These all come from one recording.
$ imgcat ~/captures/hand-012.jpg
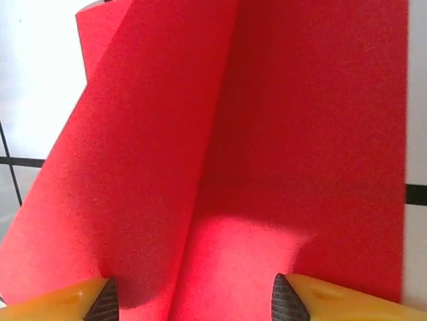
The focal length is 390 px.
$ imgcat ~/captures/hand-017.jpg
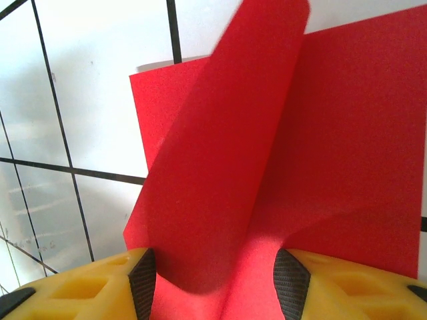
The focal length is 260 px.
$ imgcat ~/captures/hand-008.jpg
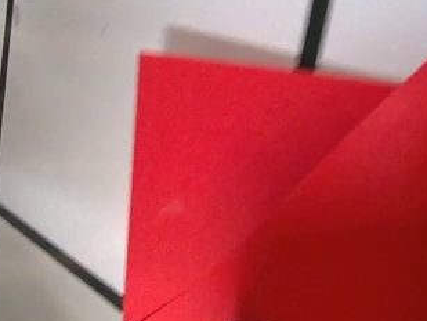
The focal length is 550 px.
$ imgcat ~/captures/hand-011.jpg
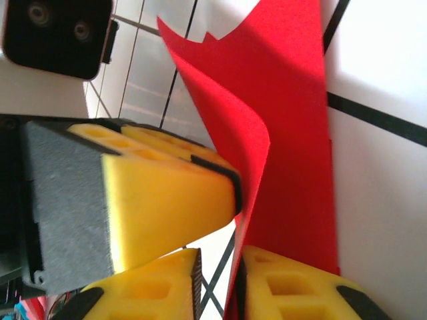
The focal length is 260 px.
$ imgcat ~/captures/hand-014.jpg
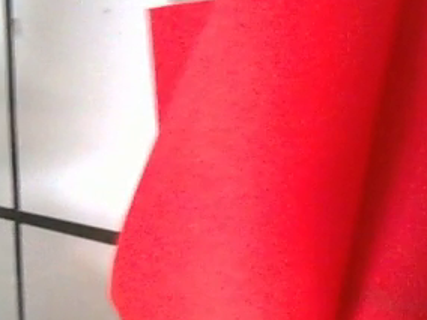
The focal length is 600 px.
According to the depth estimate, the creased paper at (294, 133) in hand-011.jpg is 9 cm from the camera.
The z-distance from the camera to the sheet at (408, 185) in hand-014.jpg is 10 cm.
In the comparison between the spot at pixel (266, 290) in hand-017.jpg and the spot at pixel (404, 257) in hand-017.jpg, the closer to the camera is the spot at pixel (404, 257) in hand-017.jpg.
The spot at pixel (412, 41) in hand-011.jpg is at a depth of 6 cm.
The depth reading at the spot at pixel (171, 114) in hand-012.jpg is 8 cm.
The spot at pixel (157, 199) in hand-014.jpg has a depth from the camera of 11 cm.
